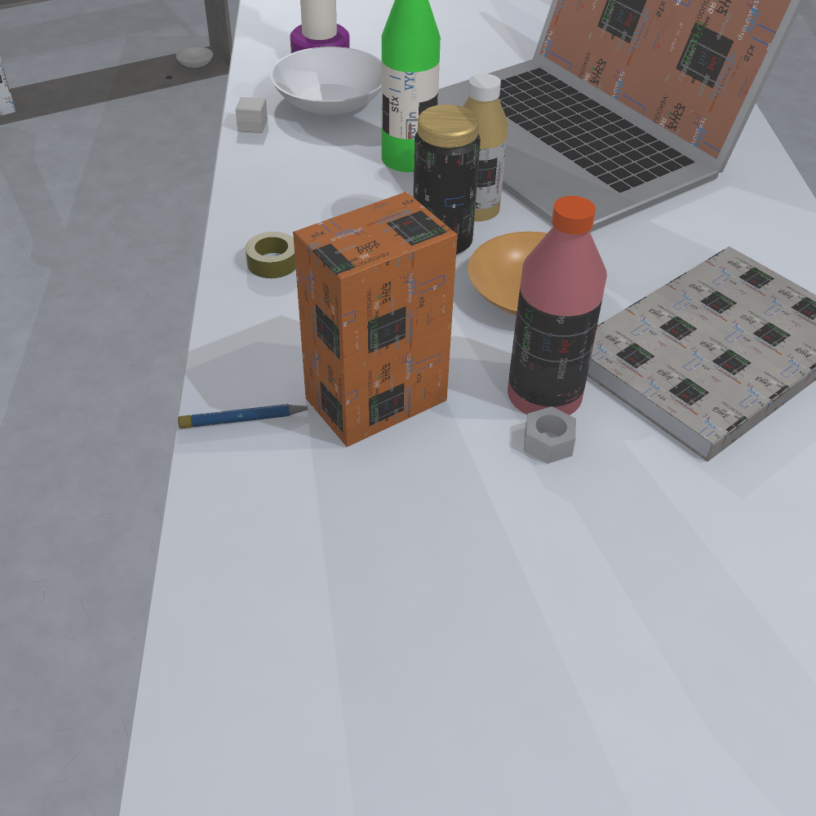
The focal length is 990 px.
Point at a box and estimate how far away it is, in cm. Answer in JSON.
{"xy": [375, 314], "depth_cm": 71.4}
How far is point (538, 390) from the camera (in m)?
0.80
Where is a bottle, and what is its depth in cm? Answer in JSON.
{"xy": [557, 312], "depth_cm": 73.8}
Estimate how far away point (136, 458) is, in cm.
174.5
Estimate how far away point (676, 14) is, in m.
1.08
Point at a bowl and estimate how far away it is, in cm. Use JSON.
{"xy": [328, 79], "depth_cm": 121.5}
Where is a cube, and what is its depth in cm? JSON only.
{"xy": [251, 114], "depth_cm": 111.9}
